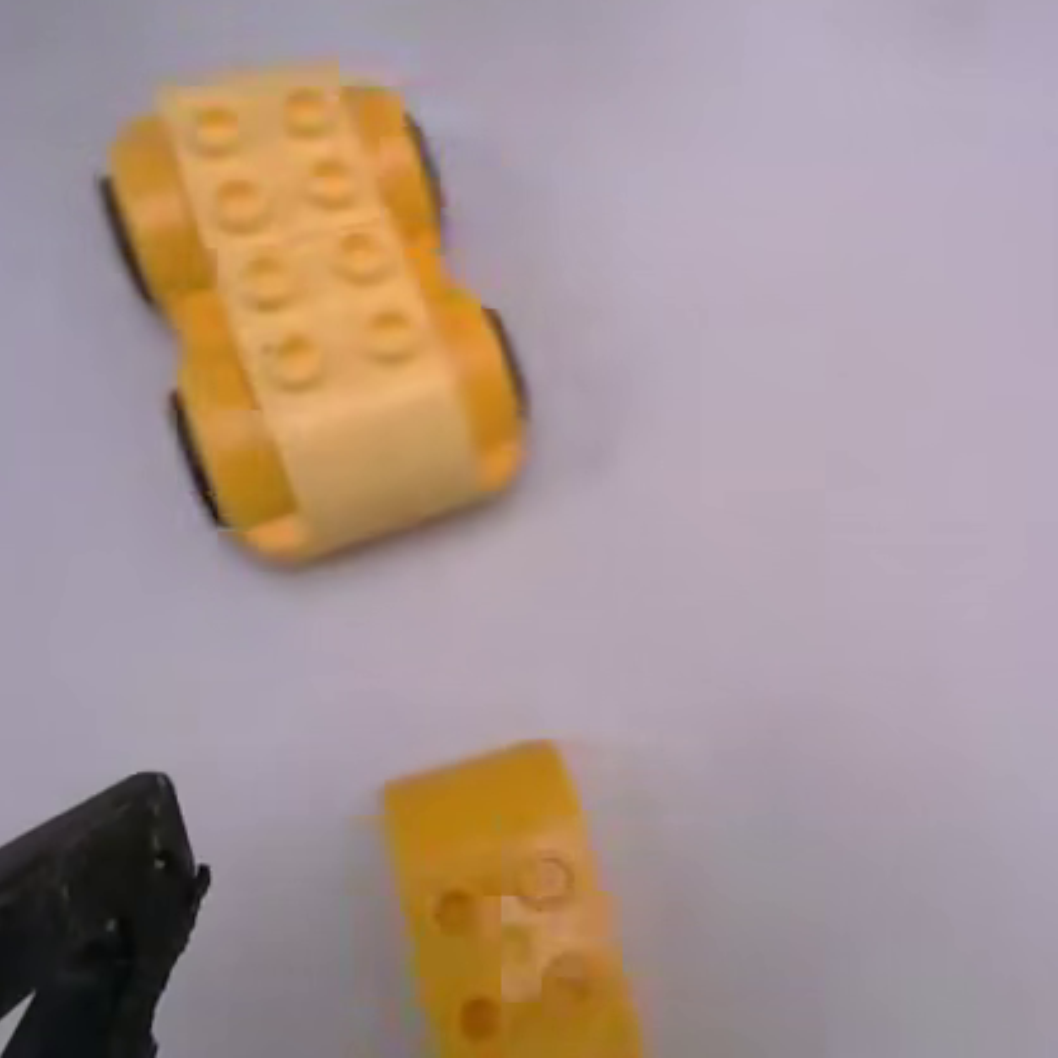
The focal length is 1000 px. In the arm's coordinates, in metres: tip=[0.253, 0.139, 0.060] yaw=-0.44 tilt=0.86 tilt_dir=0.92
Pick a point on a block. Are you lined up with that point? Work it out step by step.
Block: pixel (507, 907)
Where the gripper would land if lowered straight down: (572, 842)
Error right in the picture ~ -0.010 m
Error up in the picture ~ -0.010 m
Picture right, in the arm's axes = (cos(yaw), sin(yaw)) = (cos(-0.44), sin(-0.44)) = (0.905, -0.426)
Picture up, in the arm's axes = (-sin(yaw), cos(yaw)) = (0.426, 0.905)
Move = error right * picture right + error up * picture up = -0.010 * (0.905, -0.426) + (-0.010) * (0.426, 0.905) = (-0.013, -0.005) m
New position = tip + move = (0.253, 0.139) + (-0.013, -0.005) = (0.240, 0.134) m
Length of the move = sqrt((-0.013)**2 + (-0.005)**2) = 0.014 m
Lined up (within 0.02 m)? 0.014 < 0.02, so yes
